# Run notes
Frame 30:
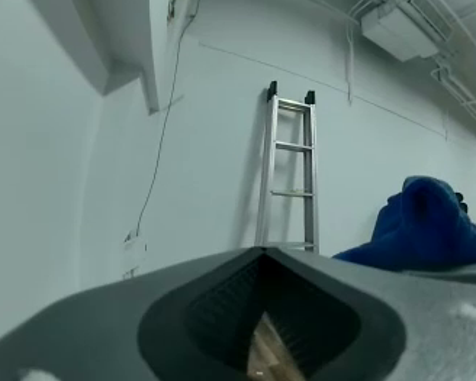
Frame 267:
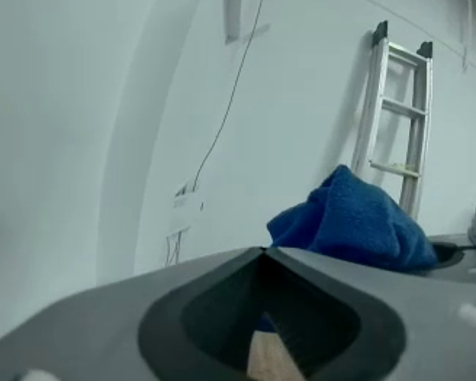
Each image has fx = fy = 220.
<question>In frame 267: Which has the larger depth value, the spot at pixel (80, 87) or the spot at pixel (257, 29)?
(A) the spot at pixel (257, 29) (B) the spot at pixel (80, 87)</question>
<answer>(A) the spot at pixel (257, 29)</answer>
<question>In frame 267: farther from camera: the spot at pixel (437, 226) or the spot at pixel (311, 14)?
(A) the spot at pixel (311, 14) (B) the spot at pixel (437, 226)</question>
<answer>(B) the spot at pixel (437, 226)</answer>
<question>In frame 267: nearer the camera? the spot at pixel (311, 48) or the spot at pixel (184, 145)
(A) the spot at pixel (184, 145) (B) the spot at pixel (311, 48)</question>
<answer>(A) the spot at pixel (184, 145)</answer>
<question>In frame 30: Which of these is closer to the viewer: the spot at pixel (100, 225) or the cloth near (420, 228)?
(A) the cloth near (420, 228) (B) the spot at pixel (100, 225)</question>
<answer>(A) the cloth near (420, 228)</answer>
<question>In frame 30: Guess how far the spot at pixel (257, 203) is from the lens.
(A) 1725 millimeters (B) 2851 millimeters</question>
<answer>(A) 1725 millimeters</answer>
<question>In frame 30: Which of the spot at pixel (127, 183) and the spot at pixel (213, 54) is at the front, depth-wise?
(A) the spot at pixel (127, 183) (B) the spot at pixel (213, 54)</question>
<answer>(A) the spot at pixel (127, 183)</answer>
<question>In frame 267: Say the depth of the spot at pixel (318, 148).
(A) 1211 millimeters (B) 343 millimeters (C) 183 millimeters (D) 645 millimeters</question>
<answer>(A) 1211 millimeters</answer>
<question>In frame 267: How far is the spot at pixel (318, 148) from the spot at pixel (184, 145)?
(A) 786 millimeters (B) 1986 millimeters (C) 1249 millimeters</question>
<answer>(A) 786 millimeters</answer>
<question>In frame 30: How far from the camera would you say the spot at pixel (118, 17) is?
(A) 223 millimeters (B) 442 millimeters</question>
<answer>(B) 442 millimeters</answer>
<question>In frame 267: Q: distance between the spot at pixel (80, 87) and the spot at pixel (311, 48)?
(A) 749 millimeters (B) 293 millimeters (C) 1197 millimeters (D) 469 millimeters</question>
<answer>(C) 1197 millimeters</answer>
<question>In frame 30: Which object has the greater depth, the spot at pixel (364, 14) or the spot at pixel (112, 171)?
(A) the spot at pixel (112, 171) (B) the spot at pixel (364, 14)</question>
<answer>(B) the spot at pixel (364, 14)</answer>
